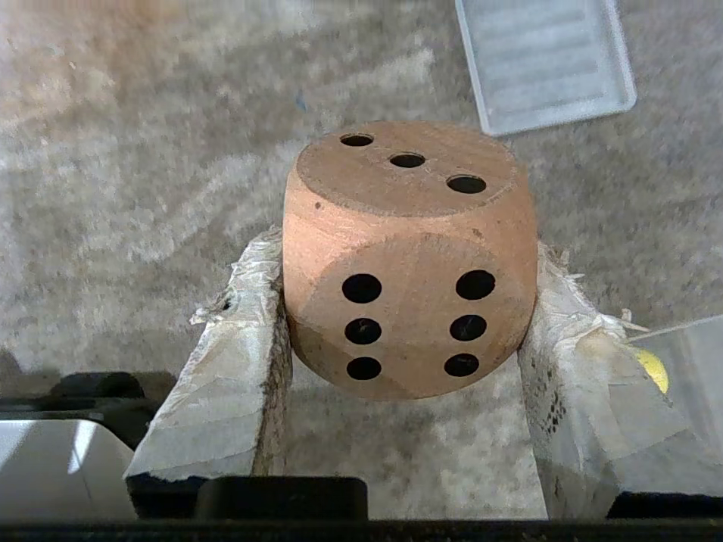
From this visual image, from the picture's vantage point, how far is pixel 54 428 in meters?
0.34

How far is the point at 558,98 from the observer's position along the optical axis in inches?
22.99

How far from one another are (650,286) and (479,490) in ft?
1.01

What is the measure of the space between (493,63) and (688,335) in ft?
1.29

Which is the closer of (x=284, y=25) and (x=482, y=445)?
(x=482, y=445)

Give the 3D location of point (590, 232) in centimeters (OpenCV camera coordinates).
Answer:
(26.8, -4.6, 57.3)

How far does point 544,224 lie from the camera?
1.887 feet

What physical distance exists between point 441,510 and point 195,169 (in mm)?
507

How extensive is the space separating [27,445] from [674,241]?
665 millimetres

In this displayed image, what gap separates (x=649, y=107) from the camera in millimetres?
580

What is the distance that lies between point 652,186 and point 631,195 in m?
0.03

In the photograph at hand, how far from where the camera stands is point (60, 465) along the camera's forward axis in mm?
344

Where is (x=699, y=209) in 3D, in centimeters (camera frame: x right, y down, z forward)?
(39.6, -7.2, 56.8)

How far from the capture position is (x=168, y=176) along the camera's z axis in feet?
2.01

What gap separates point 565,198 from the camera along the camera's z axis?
578mm

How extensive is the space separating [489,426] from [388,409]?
0.12 m

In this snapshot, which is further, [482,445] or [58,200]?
[58,200]

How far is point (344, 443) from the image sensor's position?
1.888 feet

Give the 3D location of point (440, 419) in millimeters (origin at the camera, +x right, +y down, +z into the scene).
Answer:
(91, 175, 570)

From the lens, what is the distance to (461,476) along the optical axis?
1.850ft
